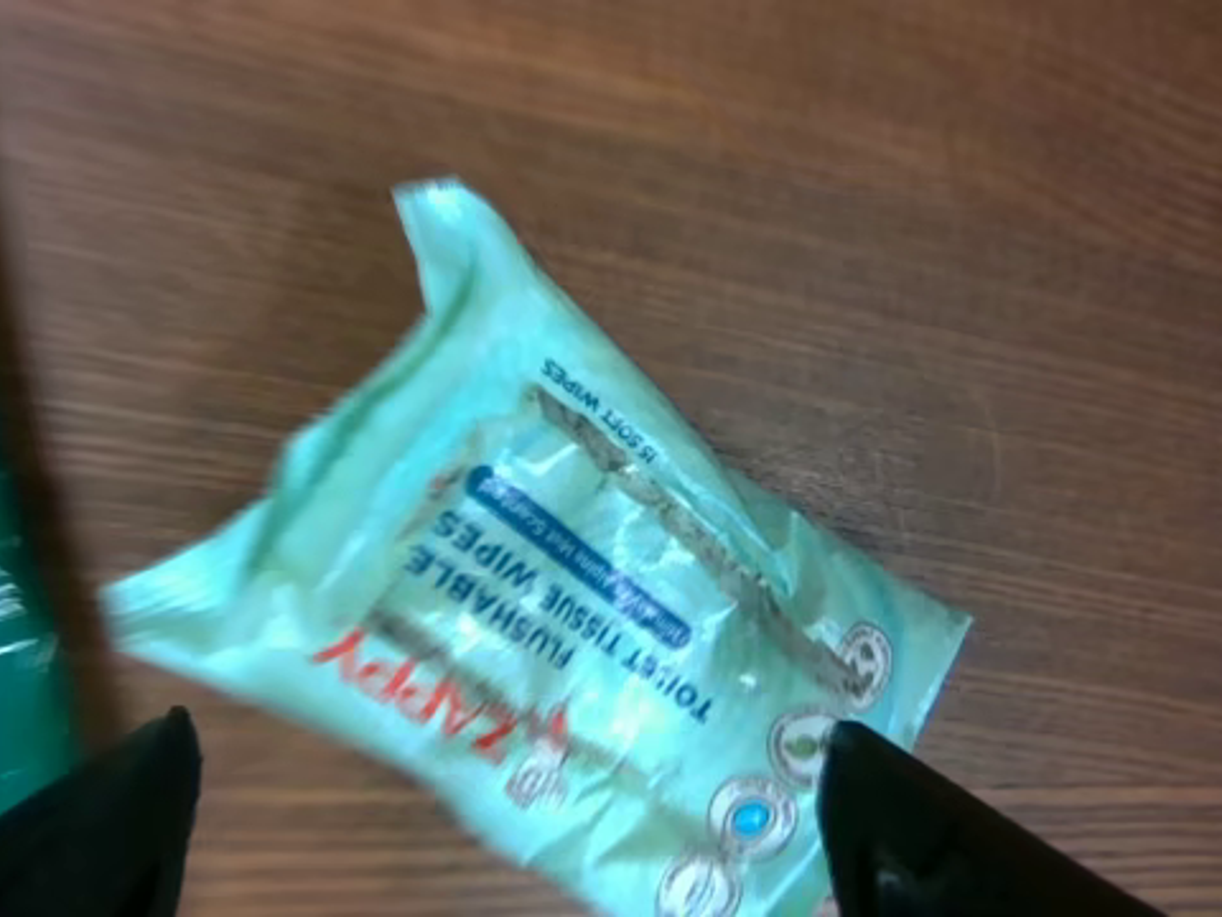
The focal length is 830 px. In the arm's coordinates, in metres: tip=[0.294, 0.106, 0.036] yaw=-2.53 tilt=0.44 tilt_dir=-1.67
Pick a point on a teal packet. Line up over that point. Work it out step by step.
Teal packet: pixel (507, 594)
Going straight down, the gripper lands at: (460, 683)
Error right in the image ≈ 0.006 m
Error up in the image ≈ 0.013 m
Image right, in the arm's axes = (cos(yaw), sin(yaw)) = (cos(-2.53), sin(-2.53)) = (-0.819, -0.574)
Image up, in the arm's axes = (-sin(yaw), cos(yaw)) = (0.574, -0.819)
Move = error right * image right + error up * image up = 0.006 * (-0.819, -0.574) + 0.013 * (0.574, -0.819) = (0.003, -0.014) m
Goal = tip + move = (0.294, 0.106) + (0.003, -0.014) = (0.297, 0.092) m
Distance to move = sqrt(0.003^2 + (-0.014)^2) = 0.014 m
Already lined up (within 0.02 m)? 0.014 < 0.02, so yes
